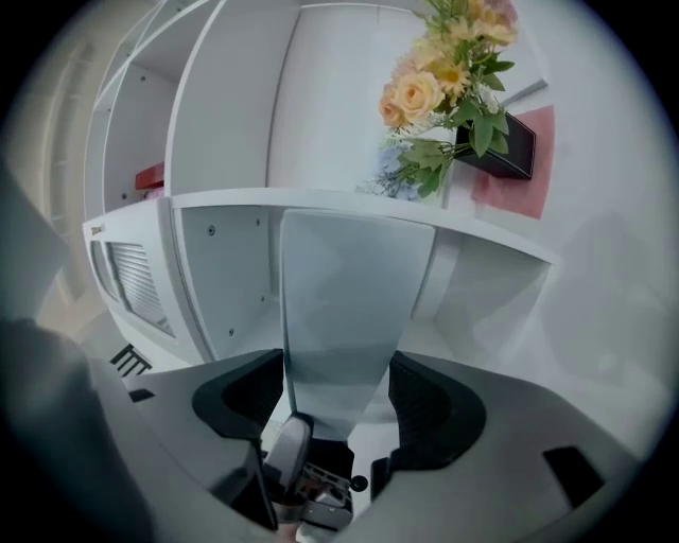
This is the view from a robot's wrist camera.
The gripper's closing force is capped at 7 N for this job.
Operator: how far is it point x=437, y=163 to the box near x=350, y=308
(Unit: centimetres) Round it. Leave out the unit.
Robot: 28
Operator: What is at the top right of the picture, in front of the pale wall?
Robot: It is an arrangement of flowers with green leaves in a dark, box-shaped pot.
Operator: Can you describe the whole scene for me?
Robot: A gripper with two dark fingers points at a white shelving unit and a pale flat panel. Flowers in a black pot sit on a pinkish-red piece of material at the upper right, and a small red object is on a shelf at the left. The view is rounded and dark at the corners, as with a fisheye lens.
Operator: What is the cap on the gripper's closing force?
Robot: 7 N
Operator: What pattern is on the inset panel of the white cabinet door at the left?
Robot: Horizontal slats or ridges
